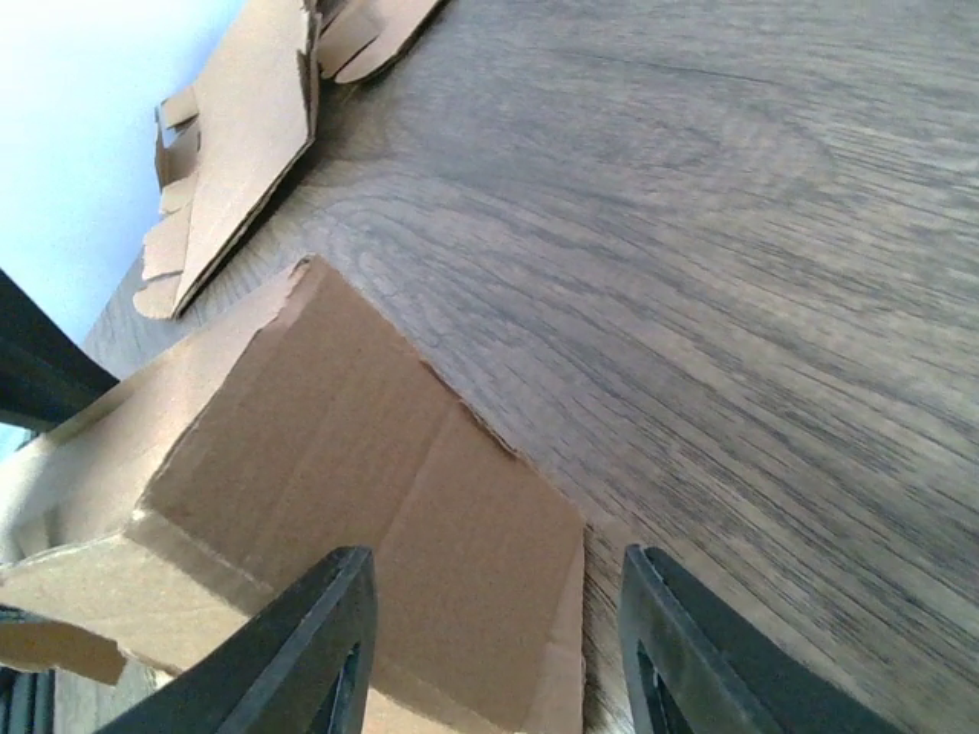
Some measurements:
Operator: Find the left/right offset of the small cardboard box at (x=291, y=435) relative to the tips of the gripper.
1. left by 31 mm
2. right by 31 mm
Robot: 1
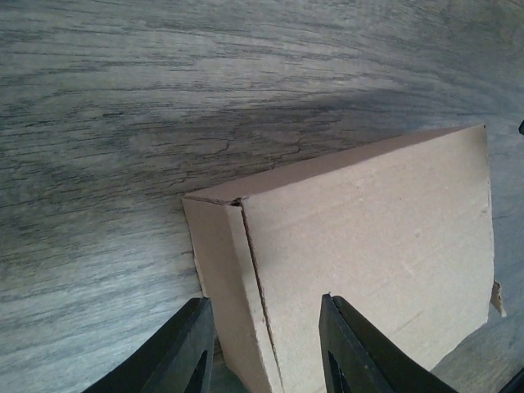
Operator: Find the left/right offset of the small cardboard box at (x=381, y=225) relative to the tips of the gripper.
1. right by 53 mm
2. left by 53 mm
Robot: 1
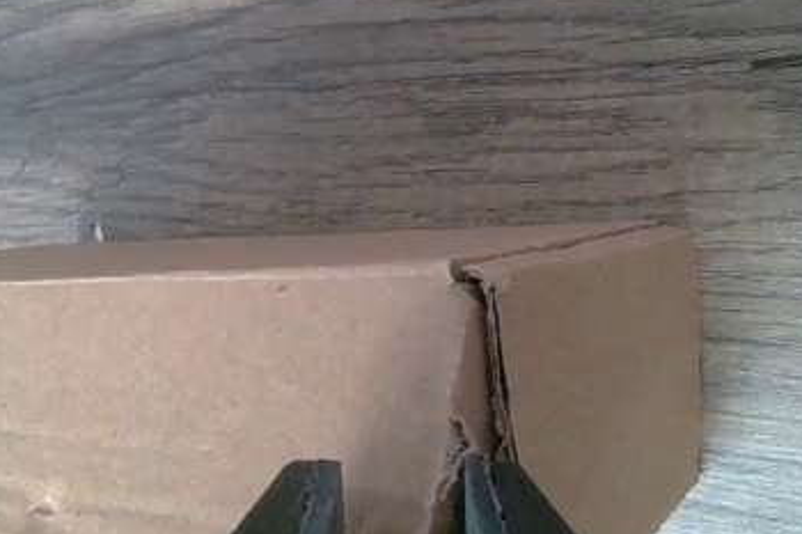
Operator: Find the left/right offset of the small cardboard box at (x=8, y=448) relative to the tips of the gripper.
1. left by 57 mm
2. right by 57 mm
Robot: 1
